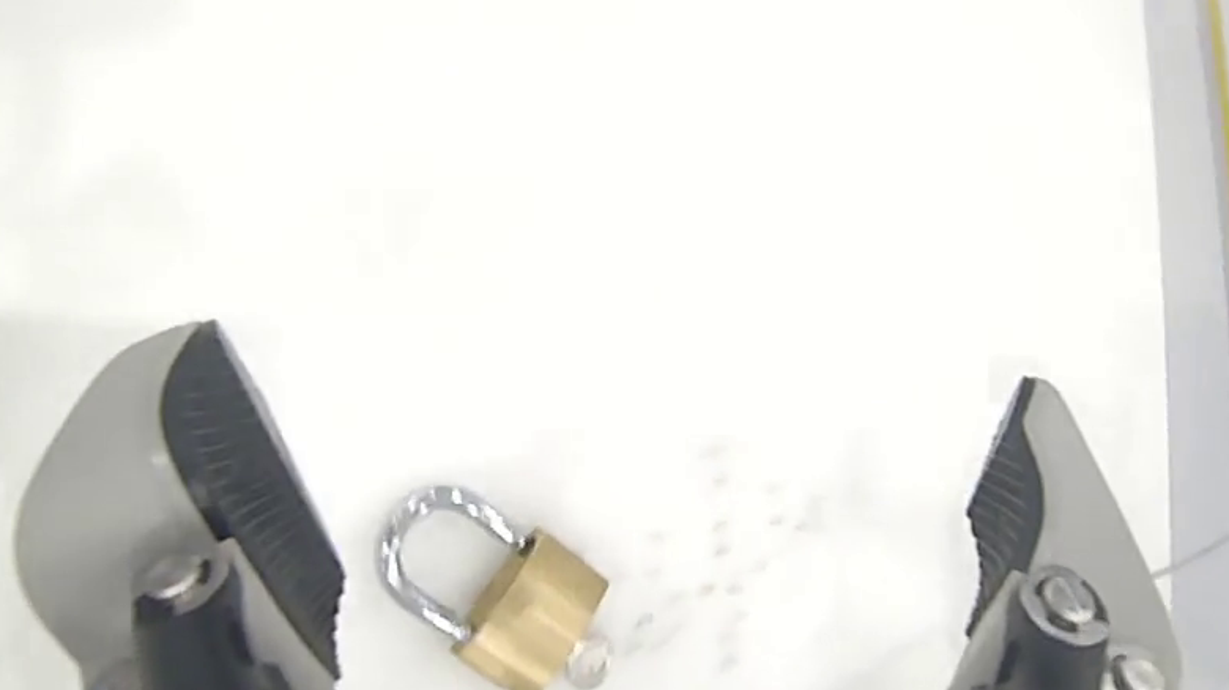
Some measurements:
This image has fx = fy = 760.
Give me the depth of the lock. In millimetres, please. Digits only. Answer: 230
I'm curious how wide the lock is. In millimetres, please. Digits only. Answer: 44
